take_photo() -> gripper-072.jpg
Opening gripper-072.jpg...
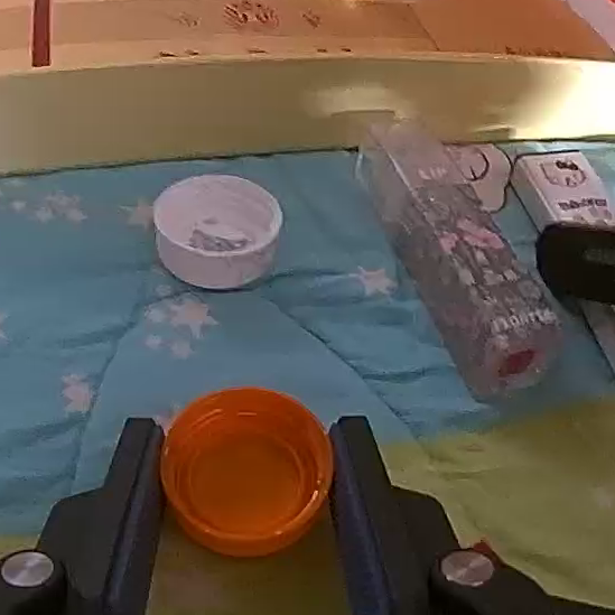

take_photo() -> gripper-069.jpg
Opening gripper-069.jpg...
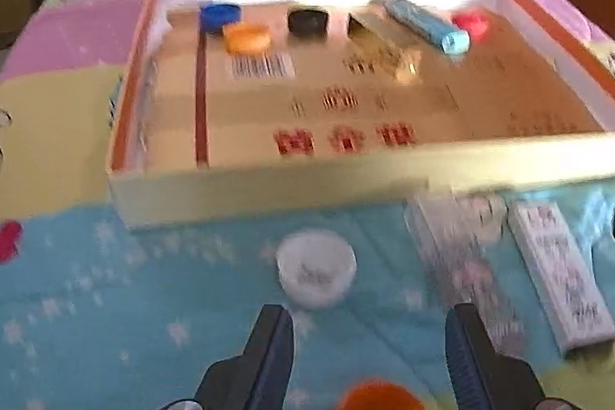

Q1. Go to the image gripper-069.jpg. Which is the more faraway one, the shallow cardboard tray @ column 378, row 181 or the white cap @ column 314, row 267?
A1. The shallow cardboard tray.

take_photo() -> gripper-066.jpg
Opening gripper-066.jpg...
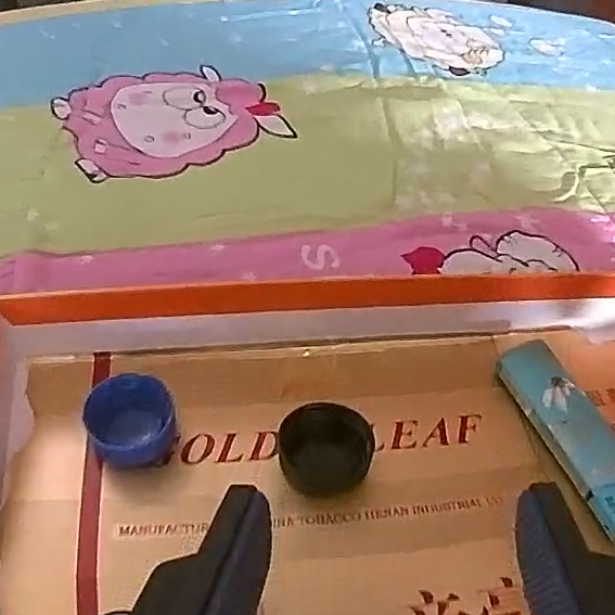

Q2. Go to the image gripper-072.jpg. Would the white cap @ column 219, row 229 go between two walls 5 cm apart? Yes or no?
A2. Yes.

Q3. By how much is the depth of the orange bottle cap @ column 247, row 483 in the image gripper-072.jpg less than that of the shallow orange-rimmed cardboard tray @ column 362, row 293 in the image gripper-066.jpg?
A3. 11.5 cm.

